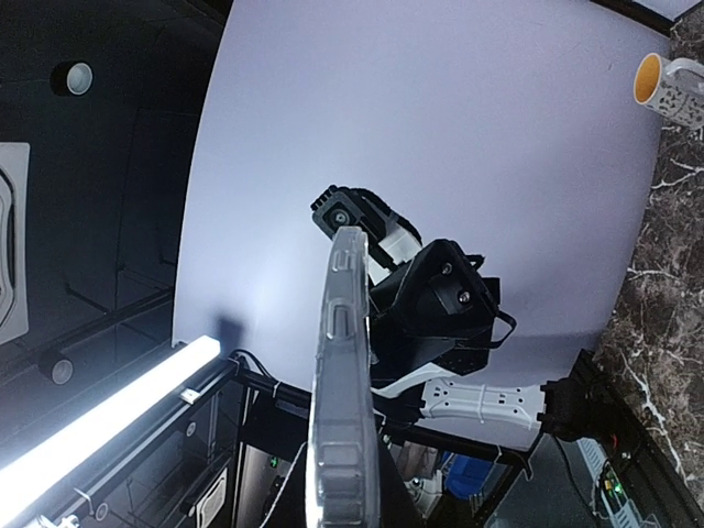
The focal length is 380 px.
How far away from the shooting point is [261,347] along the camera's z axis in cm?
83.2

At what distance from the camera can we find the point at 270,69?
70.6cm

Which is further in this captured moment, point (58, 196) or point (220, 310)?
point (58, 196)

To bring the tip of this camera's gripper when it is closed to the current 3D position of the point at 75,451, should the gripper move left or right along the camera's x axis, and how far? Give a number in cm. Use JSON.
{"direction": "left", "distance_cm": 37.7}

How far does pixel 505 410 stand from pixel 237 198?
25.79 inches

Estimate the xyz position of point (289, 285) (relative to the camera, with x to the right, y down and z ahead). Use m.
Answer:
(-0.109, 0.043, 0.786)

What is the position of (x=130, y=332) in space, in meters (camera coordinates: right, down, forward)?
(-1.957, 0.627, 3.079)

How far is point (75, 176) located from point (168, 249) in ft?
4.90

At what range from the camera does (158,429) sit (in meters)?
0.55

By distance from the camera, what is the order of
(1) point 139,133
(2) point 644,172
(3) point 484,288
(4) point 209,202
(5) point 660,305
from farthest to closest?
(1) point 139,133 → (4) point 209,202 → (2) point 644,172 → (5) point 660,305 → (3) point 484,288

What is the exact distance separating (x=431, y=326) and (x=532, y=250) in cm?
57.2

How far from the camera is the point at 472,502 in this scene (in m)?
0.90

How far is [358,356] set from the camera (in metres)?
0.08

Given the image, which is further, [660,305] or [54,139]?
[54,139]

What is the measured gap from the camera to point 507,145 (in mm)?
638

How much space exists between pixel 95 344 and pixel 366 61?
9.993 ft

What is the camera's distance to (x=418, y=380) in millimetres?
461

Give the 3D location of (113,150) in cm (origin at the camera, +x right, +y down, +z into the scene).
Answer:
(-177.8, -89.6, 248.0)

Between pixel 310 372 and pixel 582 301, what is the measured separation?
0.60 metres

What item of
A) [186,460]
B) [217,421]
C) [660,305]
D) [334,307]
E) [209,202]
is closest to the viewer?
[334,307]

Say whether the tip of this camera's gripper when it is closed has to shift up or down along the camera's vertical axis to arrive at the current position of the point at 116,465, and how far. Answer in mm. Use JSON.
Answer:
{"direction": "down", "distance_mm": 250}

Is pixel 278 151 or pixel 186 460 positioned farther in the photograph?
pixel 186 460

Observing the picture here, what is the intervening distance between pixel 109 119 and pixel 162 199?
1.10 metres

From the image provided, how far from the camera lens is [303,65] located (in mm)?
690

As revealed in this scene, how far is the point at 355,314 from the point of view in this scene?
0.308 feet

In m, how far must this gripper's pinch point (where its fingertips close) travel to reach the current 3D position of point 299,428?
0.91

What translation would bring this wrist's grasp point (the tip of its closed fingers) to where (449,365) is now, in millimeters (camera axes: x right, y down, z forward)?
(113, 54, 283)
